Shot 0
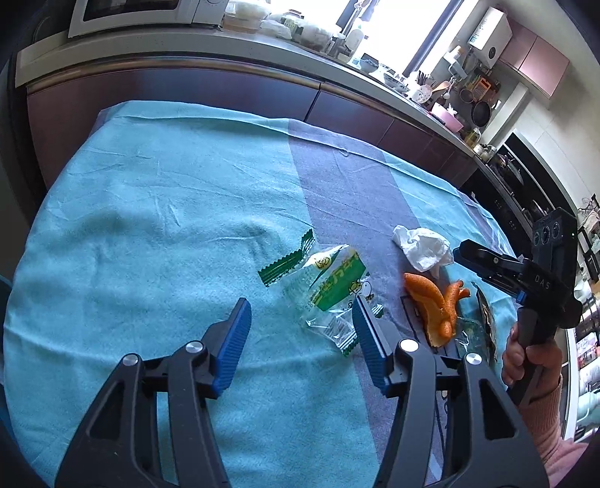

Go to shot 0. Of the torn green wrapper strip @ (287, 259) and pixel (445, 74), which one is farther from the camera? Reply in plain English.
Between pixel (445, 74) and the torn green wrapper strip @ (287, 259), the one lying at greater depth is pixel (445, 74).
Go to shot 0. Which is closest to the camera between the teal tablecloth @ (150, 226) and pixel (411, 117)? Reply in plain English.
Checking the teal tablecloth @ (150, 226) against pixel (411, 117), the one with less depth is the teal tablecloth @ (150, 226).
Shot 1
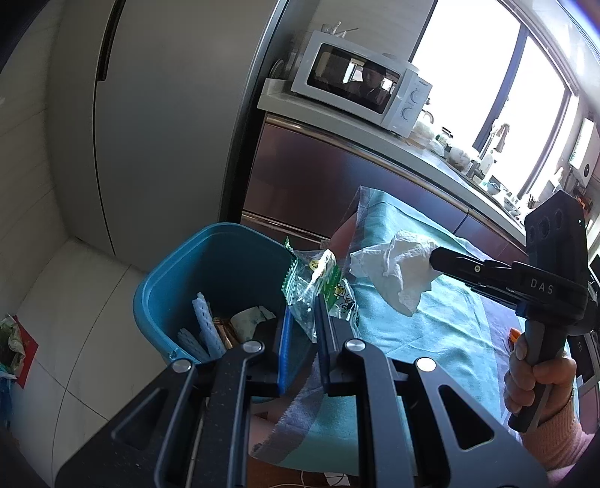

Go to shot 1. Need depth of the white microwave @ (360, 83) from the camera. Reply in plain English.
Seen from the camera, the white microwave @ (360, 83) lies at a depth of 0.610 metres.
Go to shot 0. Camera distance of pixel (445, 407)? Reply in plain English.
From the lens, pixel (445, 407) is about 0.129 metres away.
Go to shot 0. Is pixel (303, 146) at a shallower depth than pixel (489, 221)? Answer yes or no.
yes
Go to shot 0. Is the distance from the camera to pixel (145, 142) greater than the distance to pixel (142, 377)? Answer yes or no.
yes
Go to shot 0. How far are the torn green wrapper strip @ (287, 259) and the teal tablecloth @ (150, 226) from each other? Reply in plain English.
The Euclidean distance from the torn green wrapper strip @ (287, 259) to the teal tablecloth @ (150, 226) measures 0.092 metres.
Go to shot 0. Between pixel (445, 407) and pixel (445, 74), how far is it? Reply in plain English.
Pixel (445, 74) and pixel (445, 407) sit about 1.896 metres from each other.
